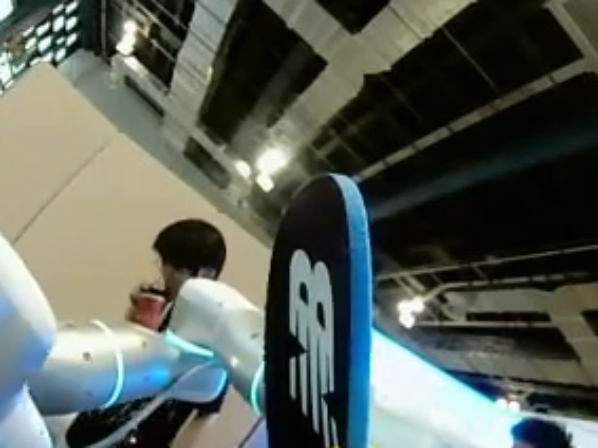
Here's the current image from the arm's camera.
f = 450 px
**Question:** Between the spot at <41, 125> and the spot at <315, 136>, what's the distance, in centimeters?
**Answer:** 510.8

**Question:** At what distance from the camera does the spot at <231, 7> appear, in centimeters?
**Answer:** 604.5

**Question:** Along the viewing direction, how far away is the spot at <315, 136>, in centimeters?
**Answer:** 696.1

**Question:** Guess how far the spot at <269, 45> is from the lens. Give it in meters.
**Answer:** 6.344

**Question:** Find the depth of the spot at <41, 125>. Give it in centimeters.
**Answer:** 222.0

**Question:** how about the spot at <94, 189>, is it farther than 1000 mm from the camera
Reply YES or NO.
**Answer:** YES

